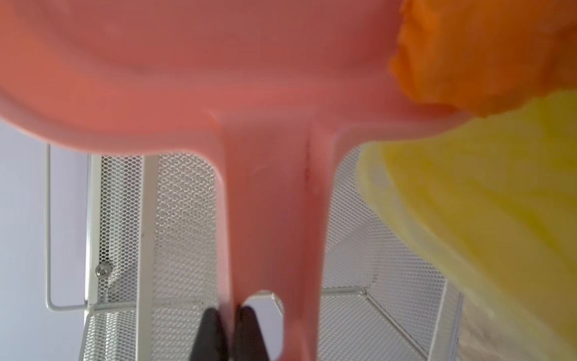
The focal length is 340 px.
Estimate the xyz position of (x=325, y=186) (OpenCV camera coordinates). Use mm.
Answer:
(7, 1, 77)

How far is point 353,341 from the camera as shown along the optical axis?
321 millimetres

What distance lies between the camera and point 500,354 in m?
0.399

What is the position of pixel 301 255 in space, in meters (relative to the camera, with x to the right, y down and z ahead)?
(0.002, 0.017, 0.090)

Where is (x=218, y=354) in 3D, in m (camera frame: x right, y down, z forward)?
(-0.017, 0.036, 0.080)

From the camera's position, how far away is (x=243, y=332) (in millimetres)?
87

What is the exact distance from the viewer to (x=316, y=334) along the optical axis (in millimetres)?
97

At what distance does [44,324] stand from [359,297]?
1.011ft

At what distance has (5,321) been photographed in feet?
0.947

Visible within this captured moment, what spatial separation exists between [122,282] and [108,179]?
0.089m

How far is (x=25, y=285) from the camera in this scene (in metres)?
0.284

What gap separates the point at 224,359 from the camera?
0.083 meters

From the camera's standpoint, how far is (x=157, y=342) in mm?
167

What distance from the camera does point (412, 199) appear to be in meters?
0.122
